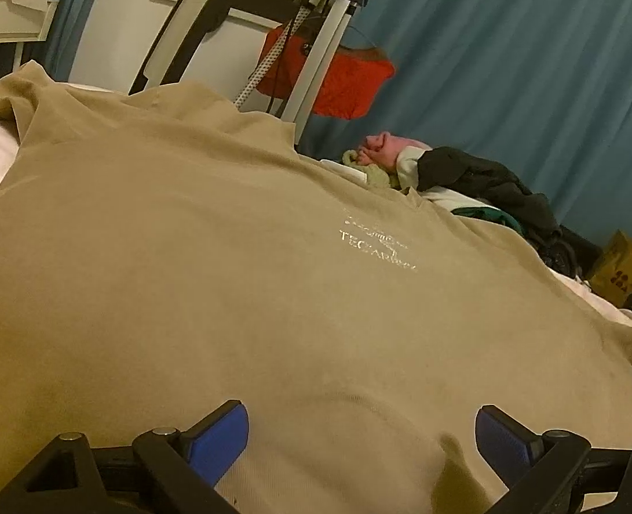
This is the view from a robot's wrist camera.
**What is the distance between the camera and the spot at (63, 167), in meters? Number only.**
0.232

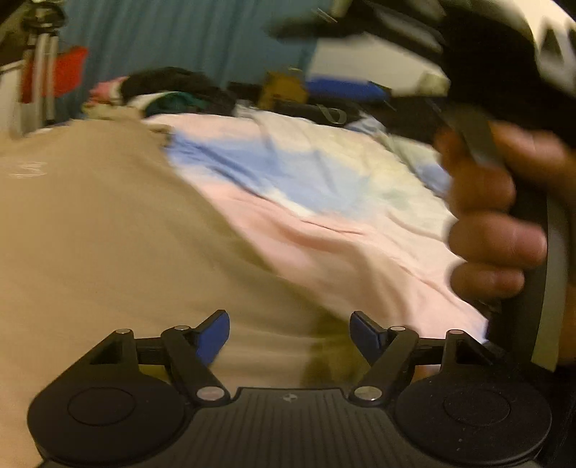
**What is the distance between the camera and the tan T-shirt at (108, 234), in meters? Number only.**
0.212

